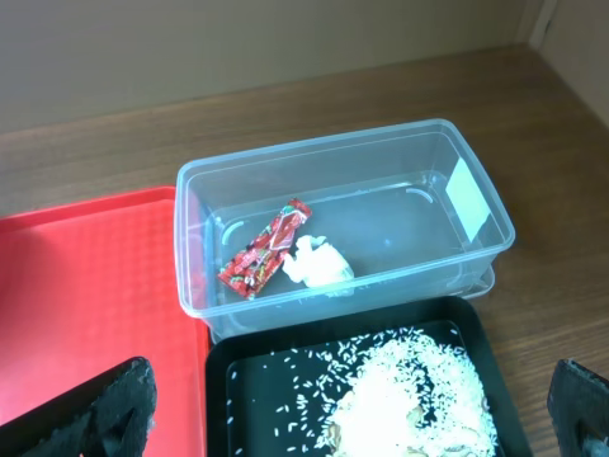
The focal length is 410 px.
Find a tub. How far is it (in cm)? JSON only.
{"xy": [482, 203], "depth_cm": 43.3}
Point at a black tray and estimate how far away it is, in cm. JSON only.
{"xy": [254, 381], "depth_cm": 40.7}
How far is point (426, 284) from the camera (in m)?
0.413
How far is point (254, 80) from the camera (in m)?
0.663
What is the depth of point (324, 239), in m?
0.475
